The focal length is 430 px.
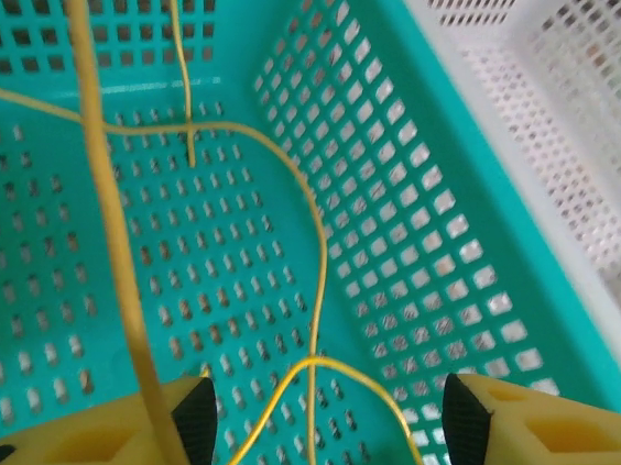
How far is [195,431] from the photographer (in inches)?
3.24

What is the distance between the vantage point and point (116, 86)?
0.226 m

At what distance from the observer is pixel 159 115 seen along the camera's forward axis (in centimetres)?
23.3

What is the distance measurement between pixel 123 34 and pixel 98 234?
0.330 ft

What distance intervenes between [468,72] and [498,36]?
0.819 ft

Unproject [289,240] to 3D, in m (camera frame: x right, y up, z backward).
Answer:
(-0.011, -0.004, -0.227)

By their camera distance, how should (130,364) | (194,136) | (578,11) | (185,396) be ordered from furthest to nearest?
(578,11)
(194,136)
(130,364)
(185,396)

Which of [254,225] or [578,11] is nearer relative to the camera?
[254,225]

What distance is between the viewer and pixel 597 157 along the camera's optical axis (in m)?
0.343

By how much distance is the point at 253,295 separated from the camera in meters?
0.210

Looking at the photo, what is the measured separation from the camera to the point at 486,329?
0.509 ft

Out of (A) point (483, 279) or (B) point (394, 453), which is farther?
(B) point (394, 453)

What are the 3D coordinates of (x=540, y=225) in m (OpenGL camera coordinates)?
(0.080, 0.002, -0.147)

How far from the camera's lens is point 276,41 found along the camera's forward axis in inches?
8.72

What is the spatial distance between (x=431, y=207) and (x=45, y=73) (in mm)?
189

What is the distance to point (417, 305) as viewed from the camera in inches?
7.06

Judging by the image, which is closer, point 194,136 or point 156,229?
point 156,229

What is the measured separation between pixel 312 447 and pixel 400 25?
166 millimetres

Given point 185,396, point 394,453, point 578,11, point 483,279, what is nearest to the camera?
point 185,396

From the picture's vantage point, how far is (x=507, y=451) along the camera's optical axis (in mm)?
63

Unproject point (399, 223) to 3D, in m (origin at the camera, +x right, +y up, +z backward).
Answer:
(0.037, 0.004, -0.180)

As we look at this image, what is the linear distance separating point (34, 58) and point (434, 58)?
18.0 centimetres

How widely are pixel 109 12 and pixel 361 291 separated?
6.88 inches
